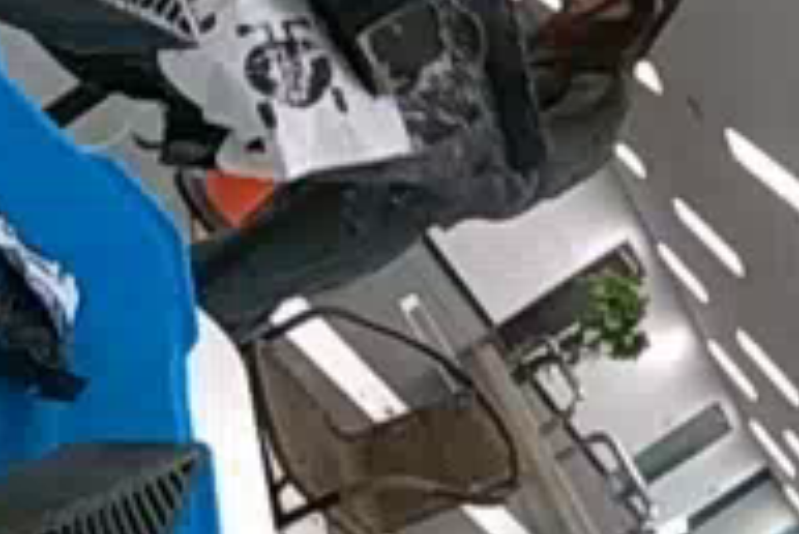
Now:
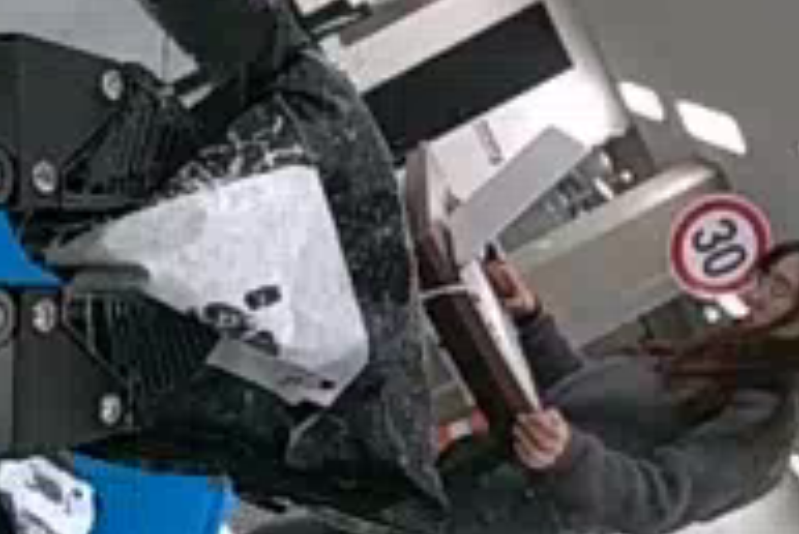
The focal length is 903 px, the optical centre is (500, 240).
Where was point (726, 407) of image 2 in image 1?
[567, 91]
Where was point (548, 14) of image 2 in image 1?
out of view
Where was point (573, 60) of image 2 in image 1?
out of view
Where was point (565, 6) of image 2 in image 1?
out of view
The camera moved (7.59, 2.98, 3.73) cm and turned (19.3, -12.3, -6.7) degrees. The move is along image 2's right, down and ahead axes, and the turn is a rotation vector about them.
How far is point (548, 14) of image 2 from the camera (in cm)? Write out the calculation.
In image 1: out of view, so can't triangulate
Depth by eye ≈ 701.3 cm
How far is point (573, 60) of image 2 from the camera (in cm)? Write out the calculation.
In image 1: out of view, so can't triangulate
Depth by eye ≈ 715.0 cm
